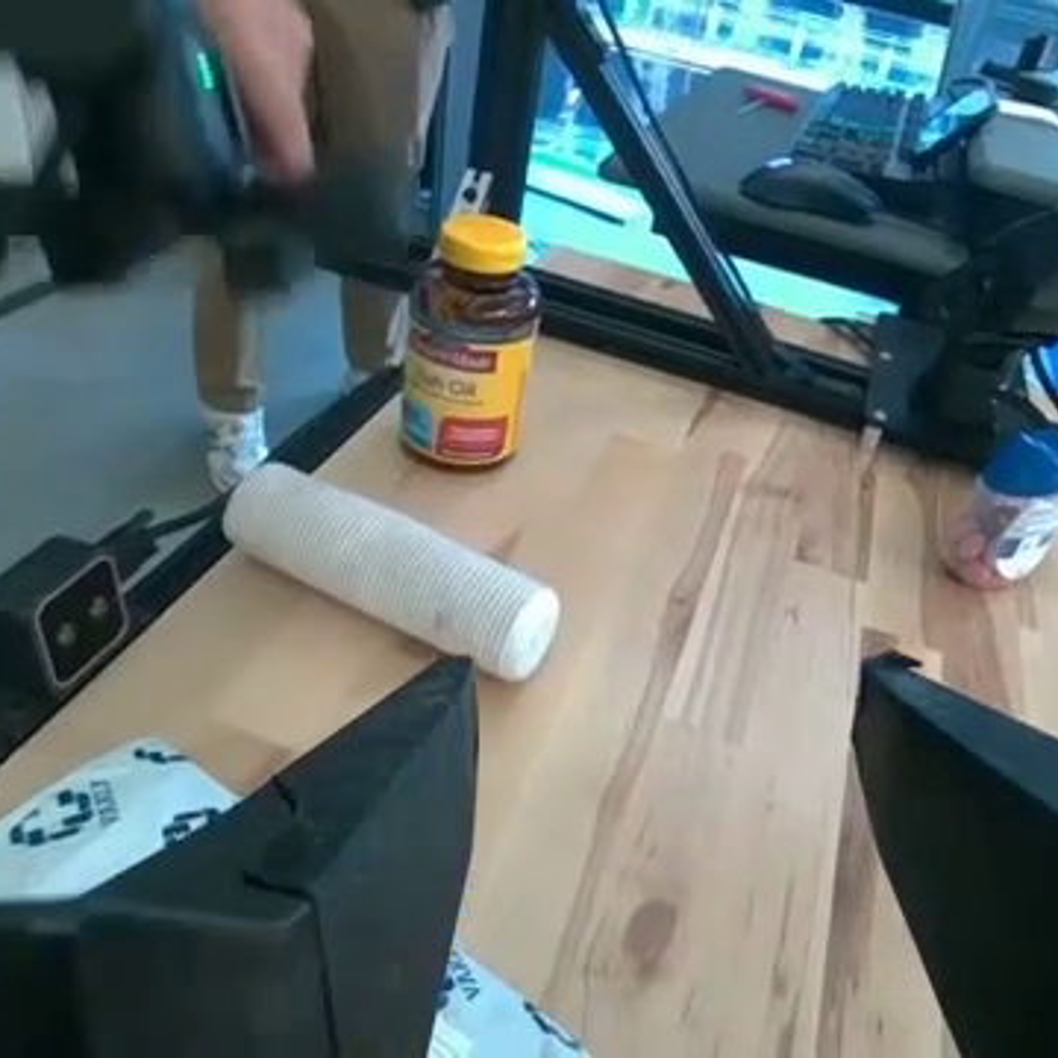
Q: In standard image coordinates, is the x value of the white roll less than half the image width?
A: yes
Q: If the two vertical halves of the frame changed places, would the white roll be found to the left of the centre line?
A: no
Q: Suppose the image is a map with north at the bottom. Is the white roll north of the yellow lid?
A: yes
